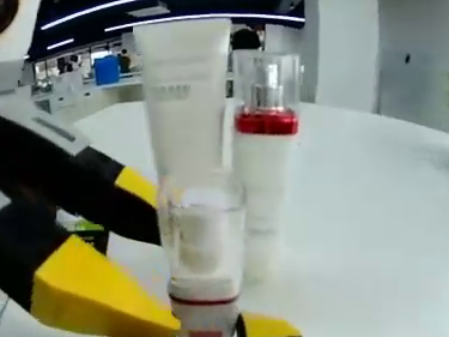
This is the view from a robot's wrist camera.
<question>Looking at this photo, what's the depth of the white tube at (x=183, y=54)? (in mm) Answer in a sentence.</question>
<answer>Looking through the camera, the white tube at (x=183, y=54) is about 128 mm away.</answer>
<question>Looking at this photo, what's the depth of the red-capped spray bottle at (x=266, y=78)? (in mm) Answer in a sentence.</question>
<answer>Looking through the camera, the red-capped spray bottle at (x=266, y=78) is about 125 mm away.</answer>
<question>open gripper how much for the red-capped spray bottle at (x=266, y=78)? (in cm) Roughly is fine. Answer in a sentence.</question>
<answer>The red-capped spray bottle at (x=266, y=78) is approximately 3 cm in width.</answer>
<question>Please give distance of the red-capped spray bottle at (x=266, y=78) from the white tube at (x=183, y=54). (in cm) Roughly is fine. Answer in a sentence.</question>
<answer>The vector from the red-capped spray bottle at (x=266, y=78) to the white tube at (x=183, y=54) has a length of 5 cm.</answer>
